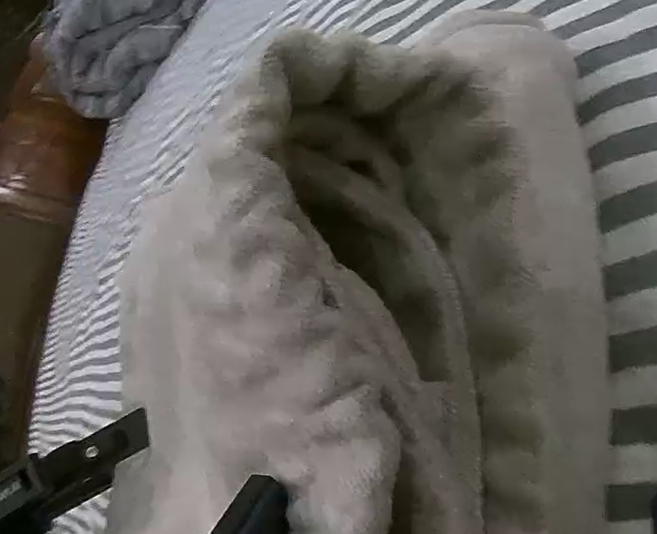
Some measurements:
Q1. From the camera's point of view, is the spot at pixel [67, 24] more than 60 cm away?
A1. yes

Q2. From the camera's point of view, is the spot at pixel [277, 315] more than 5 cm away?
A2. yes

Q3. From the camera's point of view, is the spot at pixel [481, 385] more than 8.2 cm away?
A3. yes

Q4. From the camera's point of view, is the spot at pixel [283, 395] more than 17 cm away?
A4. no

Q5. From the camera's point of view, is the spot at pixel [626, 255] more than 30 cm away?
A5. no

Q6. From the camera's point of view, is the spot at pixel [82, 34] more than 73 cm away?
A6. yes

